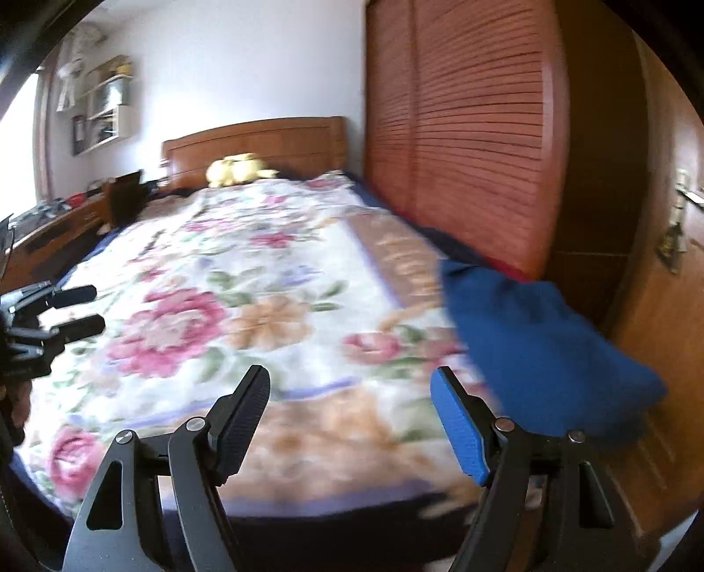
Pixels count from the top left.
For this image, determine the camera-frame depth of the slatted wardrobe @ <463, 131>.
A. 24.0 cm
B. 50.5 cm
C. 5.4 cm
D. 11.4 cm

B. 50.5 cm

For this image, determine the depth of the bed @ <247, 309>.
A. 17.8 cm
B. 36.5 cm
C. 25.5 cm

B. 36.5 cm

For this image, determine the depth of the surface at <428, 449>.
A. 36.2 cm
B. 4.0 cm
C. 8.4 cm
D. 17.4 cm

D. 17.4 cm

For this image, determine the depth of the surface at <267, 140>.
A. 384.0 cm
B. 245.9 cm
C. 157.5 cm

C. 157.5 cm

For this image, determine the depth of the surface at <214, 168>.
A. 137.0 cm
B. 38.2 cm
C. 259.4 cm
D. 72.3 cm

A. 137.0 cm

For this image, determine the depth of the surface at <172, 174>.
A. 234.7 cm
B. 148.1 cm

B. 148.1 cm

